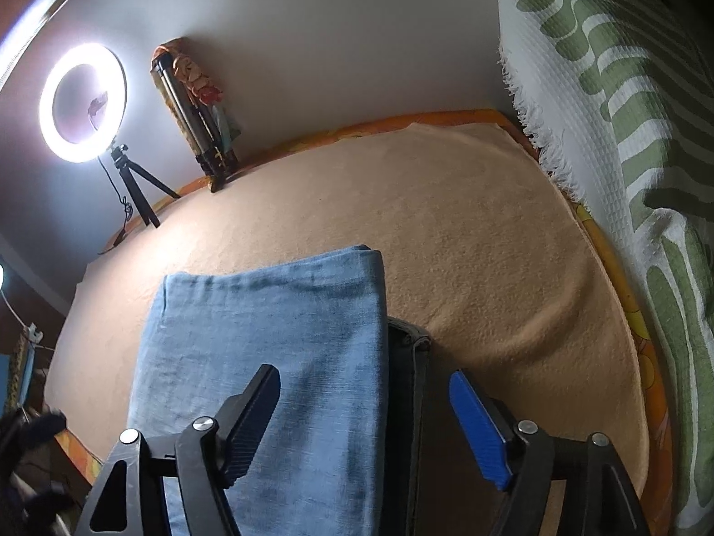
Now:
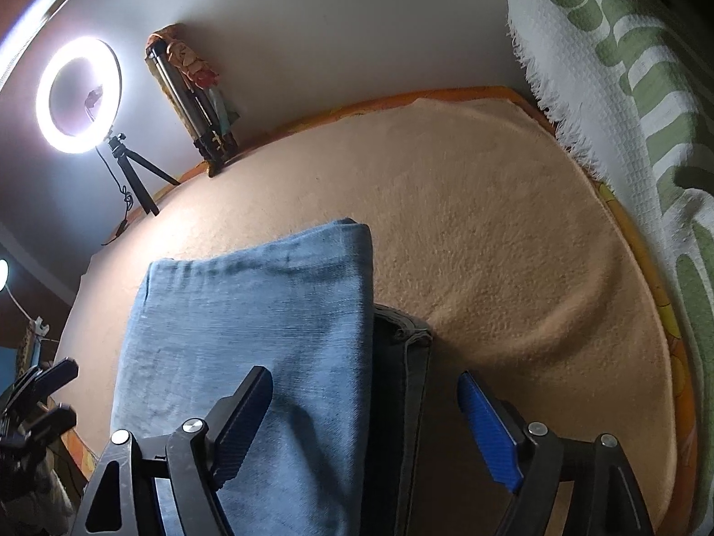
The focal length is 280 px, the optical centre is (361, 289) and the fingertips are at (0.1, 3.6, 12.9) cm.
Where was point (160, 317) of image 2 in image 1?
[181, 327]
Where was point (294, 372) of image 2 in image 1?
[321, 372]
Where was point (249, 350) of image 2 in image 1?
[276, 356]
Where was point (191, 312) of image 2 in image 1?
[215, 322]
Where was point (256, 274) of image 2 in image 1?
[281, 290]
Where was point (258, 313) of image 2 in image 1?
[284, 323]
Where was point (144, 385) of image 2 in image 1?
[166, 391]
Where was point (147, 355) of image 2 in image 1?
[168, 363]
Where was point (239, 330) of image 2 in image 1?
[266, 338]
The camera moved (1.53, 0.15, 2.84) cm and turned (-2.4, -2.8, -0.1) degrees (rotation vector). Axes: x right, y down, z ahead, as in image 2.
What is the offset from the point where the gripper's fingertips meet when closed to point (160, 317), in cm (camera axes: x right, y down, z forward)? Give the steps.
In image 1: (181, 327)
Lens distortion: too large to triangulate
Depth ~ 17.5 cm
Right of the camera ~ -15.5 cm
Down from the camera ~ 2.2 cm
Offset = (right, down, depth) - fingertips = (-15.5, 2.2, 17.5) - (0.1, 3.6, 12.9) = (-15.6, -1.4, 4.6) cm
Between the fingers? no
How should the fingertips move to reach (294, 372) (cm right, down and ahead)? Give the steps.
In image 1: (321, 372)
Lens distortion: small
With the camera's turn undone = (321, 372) rotated by (2.4, 2.8, 0.1) degrees = (335, 359)
Parallax in x = 335 - 294 = 41 px
Pixels from centre = 335 - 361 = -26 px
Depth = (focal length * move right - pixels from centre * move ahead) / parallax = (280 * 1.53 - (-26) * 2.84) / 41 = (428.4 - (-73.84)) / 41 = 502.24 / 41 = 12.2 cm
Right of the camera ~ -3.1 cm
Down from the camera ~ 3.8 cm
Offset = (right, down, depth) - fingertips = (-3.1, 3.8, 12.2) - (0.1, 3.6, 12.9) = (-3.2, 0.2, -0.7) cm
Between the fingers? maybe
